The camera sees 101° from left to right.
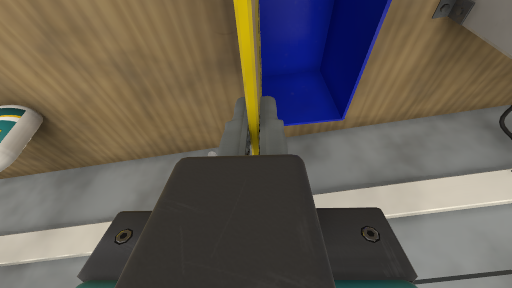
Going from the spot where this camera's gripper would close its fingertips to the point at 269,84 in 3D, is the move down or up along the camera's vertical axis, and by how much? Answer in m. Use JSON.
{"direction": "up", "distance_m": 0.076}

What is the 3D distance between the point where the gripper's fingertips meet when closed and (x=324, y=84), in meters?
0.246

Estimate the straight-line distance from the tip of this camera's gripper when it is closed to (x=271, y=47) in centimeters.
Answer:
22.8

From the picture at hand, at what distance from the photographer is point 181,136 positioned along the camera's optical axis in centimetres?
51.7

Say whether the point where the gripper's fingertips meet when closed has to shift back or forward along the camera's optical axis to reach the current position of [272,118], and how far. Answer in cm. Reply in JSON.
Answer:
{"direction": "back", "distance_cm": 3.6}

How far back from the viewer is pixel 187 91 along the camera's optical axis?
413 mm

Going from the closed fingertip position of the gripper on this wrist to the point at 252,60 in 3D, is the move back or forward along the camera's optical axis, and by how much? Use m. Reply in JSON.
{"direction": "back", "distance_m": 0.076}

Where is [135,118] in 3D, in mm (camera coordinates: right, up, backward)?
(-259, 55, -457)

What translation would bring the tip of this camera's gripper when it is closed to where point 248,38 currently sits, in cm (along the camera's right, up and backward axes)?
(-0.3, 1.1, 8.4)

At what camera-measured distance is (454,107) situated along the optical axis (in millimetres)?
517

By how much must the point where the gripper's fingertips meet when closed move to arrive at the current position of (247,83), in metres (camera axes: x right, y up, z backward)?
(-0.004, -0.001, 0.067)

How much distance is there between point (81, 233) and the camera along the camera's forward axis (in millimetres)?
449

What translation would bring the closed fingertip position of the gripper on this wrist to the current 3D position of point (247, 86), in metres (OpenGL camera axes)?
(-0.004, -0.002, 0.066)

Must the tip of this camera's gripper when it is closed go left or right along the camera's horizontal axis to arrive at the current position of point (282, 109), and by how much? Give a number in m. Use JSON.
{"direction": "right", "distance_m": 0.042}

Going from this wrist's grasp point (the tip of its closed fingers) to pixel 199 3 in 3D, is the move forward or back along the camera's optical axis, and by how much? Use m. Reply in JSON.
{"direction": "forward", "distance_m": 0.130}

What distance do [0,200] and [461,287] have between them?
1.013 metres

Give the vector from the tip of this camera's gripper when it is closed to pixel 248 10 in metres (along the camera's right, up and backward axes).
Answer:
(-0.003, 0.017, 0.092)

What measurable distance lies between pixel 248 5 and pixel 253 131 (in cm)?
6.7

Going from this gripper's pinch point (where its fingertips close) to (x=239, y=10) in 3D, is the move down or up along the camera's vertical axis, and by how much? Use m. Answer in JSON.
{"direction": "up", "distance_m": 0.017}
